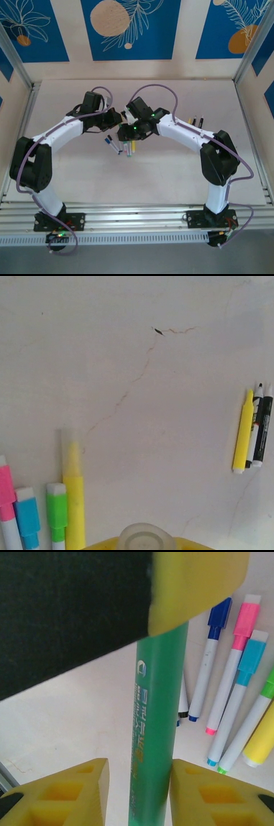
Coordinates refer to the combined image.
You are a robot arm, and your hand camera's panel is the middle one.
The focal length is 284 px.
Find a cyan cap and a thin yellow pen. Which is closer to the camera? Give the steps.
Cyan cap: pixel (27, 514), depth ≈ 18.5 cm
Thin yellow pen: pixel (243, 430), depth ≈ 38.8 cm
Comparison: 18.5 < 38.8
Closer to the camera: cyan cap
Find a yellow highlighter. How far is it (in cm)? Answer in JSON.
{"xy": [75, 517], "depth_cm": 20.9}
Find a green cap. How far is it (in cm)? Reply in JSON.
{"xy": [56, 509], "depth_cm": 19.9}
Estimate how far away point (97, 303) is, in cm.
22.7
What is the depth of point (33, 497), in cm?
18.8
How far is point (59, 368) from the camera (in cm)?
20.6
